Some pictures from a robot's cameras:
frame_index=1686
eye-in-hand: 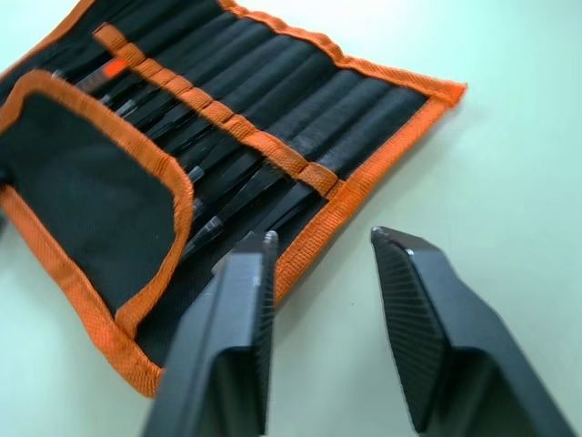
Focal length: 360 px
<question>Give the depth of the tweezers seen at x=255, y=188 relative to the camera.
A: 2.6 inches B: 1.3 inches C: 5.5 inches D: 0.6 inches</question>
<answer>C</answer>
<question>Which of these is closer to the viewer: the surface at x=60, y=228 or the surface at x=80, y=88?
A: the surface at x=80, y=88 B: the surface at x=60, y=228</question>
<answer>B</answer>
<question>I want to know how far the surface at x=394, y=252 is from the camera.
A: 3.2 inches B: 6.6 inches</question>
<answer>A</answer>
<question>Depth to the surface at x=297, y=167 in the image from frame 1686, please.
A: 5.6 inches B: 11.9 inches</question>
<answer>A</answer>
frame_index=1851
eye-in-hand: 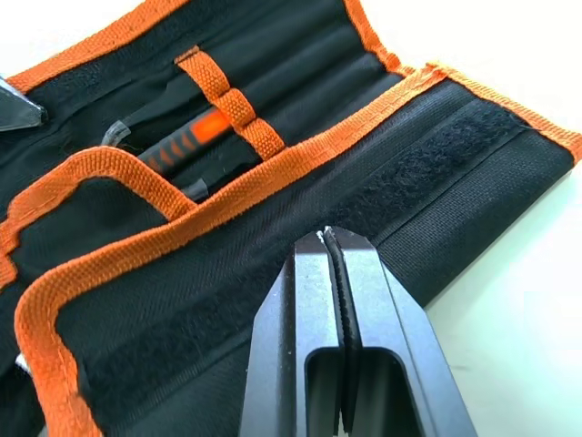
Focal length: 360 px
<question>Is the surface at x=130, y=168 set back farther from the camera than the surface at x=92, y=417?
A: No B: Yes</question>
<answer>B</answer>
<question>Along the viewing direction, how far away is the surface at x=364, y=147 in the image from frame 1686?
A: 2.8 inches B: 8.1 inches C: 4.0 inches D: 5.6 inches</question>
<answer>D</answer>
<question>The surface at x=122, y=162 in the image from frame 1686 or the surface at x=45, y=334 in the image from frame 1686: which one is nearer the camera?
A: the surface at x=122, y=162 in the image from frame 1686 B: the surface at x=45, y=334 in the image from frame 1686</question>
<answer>B</answer>
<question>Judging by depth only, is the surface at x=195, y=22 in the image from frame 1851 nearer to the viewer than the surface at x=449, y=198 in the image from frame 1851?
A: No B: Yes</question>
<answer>A</answer>
